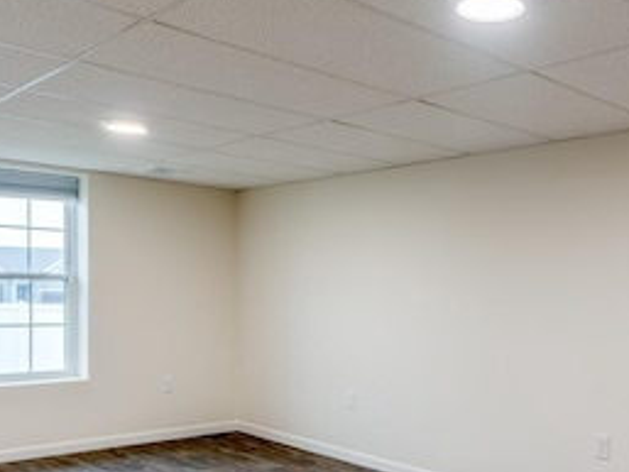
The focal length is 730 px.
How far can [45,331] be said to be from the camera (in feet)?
19.3

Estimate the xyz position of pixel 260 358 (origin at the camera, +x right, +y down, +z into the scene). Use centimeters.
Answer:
(-44, 108, 637)

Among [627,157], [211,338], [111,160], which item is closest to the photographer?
[627,157]

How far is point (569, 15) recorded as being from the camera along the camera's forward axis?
7.50 feet

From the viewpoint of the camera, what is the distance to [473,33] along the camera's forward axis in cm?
249

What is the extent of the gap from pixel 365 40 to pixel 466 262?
232 centimetres

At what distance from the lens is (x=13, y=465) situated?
534 centimetres

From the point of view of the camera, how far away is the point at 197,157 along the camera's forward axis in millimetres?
5110

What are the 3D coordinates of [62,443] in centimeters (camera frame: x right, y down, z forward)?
(-188, 160, 571)

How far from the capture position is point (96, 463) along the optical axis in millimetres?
5419

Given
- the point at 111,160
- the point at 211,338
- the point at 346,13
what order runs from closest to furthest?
the point at 346,13 → the point at 111,160 → the point at 211,338

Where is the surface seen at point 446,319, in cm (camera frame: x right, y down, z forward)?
(89, 56, 473)

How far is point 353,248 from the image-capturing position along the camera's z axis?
5.48 meters

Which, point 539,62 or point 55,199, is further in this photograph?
point 55,199

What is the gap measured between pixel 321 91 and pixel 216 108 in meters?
0.64

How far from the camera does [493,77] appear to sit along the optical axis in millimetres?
2971

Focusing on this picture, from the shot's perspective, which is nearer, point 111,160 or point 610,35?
point 610,35

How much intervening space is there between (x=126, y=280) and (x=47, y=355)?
818 mm

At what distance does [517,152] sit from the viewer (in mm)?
4367

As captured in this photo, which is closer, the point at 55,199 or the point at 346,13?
the point at 346,13

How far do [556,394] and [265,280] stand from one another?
301 cm

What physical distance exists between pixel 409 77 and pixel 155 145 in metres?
2.20

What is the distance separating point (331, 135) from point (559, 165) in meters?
1.32
